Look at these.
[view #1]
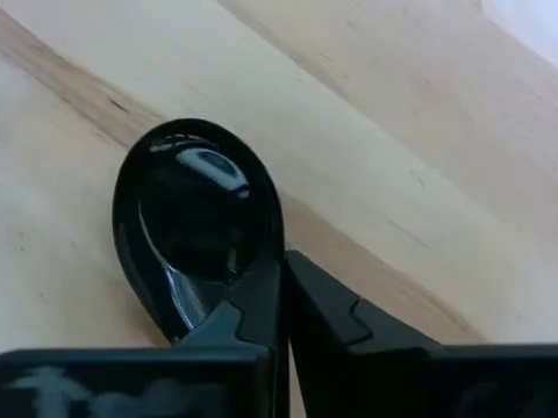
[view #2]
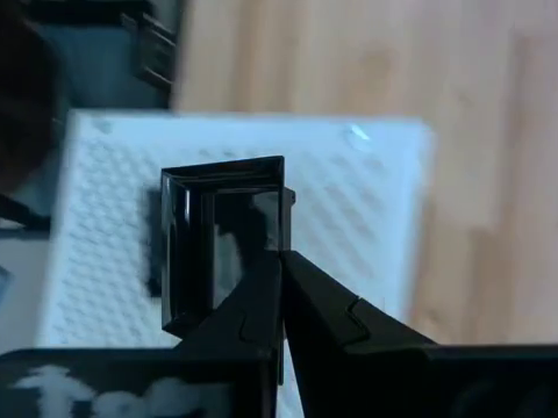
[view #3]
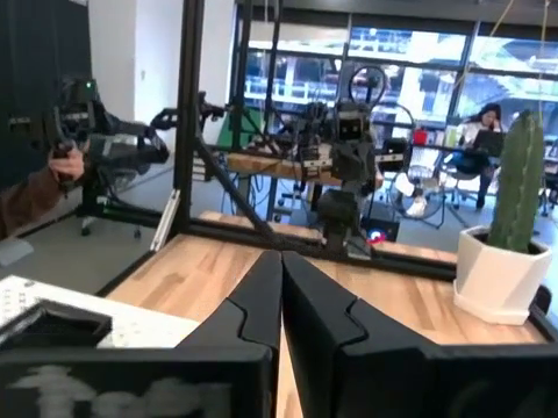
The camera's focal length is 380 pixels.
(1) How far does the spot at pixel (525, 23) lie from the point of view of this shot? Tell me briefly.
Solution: Looks like 170.9 inches.
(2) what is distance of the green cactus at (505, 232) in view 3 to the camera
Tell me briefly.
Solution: It's roughly 27.0 inches from the lens.
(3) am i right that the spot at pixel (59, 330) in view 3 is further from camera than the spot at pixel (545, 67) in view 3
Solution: nope
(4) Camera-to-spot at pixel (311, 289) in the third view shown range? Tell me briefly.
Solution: Somewhere near 3.2 inches.
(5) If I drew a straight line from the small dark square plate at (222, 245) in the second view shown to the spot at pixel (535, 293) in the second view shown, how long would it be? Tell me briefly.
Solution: They're about 10.1 inches apart.
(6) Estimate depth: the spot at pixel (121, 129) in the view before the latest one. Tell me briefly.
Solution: I'd estimate 9.6 inches.
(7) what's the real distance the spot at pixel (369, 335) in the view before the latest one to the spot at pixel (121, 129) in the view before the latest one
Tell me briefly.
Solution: Just about 9.1 inches.
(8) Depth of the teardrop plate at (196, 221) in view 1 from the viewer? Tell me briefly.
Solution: Estimated at 4.4 inches.
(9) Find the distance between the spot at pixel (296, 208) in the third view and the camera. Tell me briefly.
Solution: It's about 134.1 inches away.
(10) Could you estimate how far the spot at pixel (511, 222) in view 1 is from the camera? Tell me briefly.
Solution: Its depth is about 4.5 inches.
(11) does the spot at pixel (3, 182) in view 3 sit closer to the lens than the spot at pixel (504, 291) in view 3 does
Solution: nope
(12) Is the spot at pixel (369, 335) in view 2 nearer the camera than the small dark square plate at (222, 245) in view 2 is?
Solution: yep
